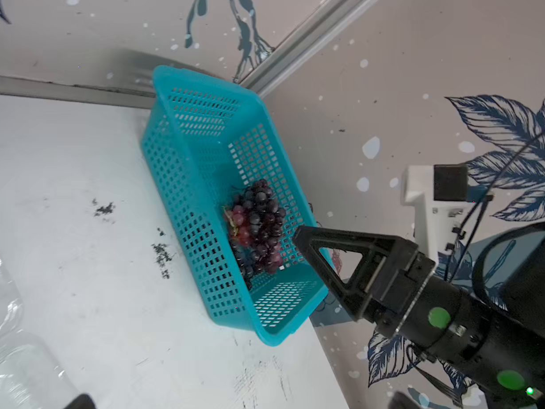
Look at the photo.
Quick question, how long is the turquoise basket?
35.2 cm
